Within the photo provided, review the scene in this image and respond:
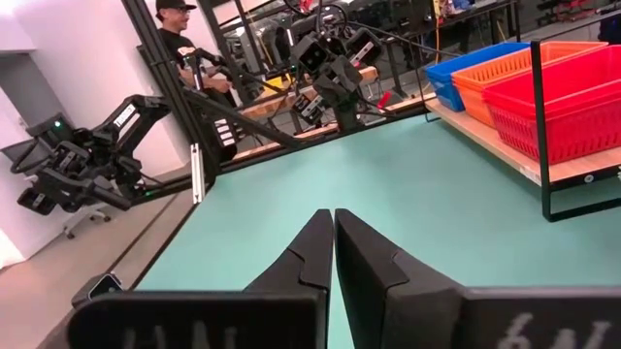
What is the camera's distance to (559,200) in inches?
12.42

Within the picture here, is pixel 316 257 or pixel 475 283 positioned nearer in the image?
pixel 316 257

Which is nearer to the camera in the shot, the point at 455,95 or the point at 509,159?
the point at 509,159

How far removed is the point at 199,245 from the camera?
514 millimetres

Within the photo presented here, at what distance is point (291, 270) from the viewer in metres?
0.065

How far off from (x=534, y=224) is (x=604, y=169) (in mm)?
76

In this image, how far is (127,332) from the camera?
3.5 centimetres

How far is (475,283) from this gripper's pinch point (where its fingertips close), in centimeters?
22.7

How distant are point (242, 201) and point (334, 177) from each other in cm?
18.7

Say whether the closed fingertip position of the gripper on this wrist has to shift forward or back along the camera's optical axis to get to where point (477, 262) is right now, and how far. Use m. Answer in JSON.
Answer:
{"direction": "forward", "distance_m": 0.185}

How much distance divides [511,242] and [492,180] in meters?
0.123

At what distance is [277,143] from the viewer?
0.815 m

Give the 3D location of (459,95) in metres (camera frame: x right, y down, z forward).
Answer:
(0.253, -0.133, 0.527)

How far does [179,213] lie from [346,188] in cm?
42.2

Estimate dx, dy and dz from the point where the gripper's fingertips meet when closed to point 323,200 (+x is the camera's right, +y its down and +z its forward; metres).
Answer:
(0.014, 0.022, 0.400)

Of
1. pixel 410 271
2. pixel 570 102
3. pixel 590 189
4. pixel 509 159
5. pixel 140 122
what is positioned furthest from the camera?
pixel 140 122

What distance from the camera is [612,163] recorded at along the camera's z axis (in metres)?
0.284

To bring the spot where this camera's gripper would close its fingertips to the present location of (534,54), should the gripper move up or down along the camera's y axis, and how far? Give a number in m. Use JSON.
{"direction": "up", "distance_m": 0.115}

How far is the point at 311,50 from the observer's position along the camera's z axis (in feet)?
1.753

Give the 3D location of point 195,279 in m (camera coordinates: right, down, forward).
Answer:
(-0.153, 0.142, 0.427)

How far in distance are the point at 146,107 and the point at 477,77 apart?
26.95 inches

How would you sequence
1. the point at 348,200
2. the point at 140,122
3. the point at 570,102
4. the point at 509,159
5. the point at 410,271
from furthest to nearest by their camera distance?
the point at 140,122 → the point at 348,200 → the point at 509,159 → the point at 570,102 → the point at 410,271

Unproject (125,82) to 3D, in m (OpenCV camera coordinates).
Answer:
(-1.144, -0.578, 1.967)

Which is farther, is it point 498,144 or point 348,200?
point 348,200

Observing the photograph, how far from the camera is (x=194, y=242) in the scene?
1.728ft

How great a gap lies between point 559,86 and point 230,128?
0.671m

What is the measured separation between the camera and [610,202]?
30.4 cm
